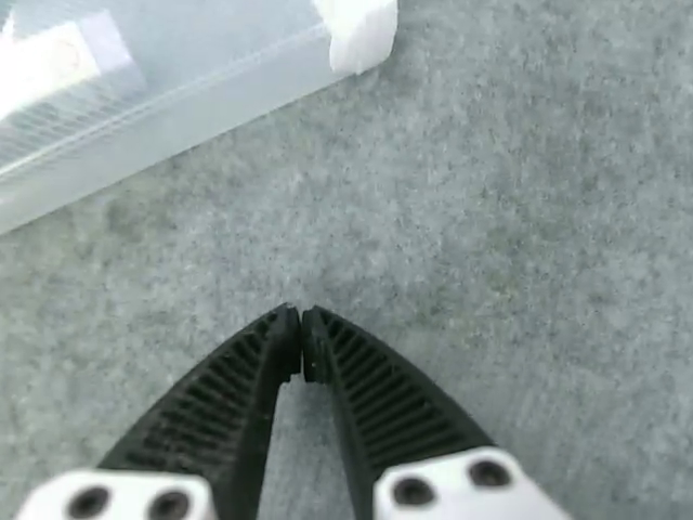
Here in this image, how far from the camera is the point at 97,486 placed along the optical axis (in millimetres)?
74

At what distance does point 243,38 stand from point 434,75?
5.7cm

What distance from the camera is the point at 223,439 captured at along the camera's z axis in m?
0.086

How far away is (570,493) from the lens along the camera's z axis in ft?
0.437

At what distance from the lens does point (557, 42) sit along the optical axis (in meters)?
0.153

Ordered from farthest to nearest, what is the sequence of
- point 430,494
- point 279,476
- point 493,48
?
point 493,48
point 279,476
point 430,494

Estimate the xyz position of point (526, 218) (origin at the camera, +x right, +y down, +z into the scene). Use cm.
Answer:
(5.4, -1.1, 14.3)

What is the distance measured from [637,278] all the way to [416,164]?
0.238 feet

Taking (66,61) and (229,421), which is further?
(66,61)

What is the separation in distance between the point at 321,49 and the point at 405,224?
0.057 metres

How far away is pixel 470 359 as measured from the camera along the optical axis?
13.6 centimetres

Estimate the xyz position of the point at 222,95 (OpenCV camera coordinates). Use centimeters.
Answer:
(-3.3, -4.5, 13.8)

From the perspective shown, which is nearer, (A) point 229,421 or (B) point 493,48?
(A) point 229,421

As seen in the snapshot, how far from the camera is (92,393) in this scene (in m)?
0.124

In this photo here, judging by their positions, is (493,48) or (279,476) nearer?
(279,476)

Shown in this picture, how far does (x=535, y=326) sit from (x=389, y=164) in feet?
0.202

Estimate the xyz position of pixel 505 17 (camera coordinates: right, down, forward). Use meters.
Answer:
(0.051, -0.073, 0.153)

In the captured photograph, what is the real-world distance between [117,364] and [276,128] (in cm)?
7.5

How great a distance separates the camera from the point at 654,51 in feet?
0.512

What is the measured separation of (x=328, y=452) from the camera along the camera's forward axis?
12.8 cm

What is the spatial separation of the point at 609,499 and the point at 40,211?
0.558 feet

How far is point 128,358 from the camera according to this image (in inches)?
4.95

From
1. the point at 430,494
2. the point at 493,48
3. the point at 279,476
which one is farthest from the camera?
the point at 493,48
